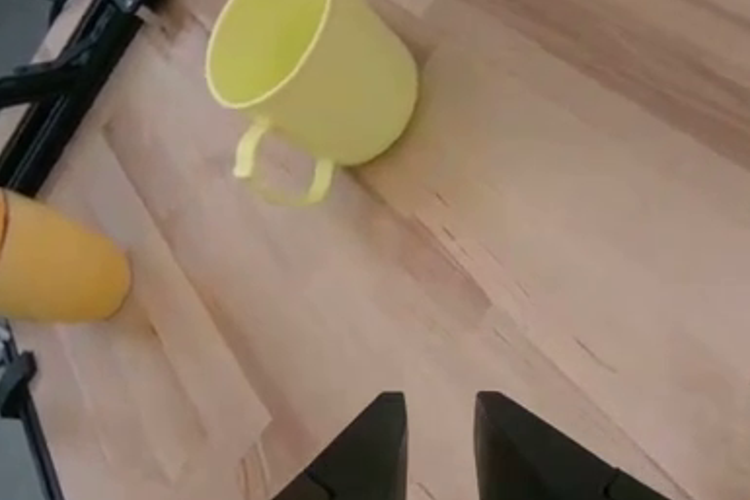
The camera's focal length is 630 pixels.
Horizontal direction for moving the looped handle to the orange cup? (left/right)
left
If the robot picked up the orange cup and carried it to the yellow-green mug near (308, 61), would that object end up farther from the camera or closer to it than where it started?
closer
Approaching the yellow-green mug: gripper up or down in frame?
up
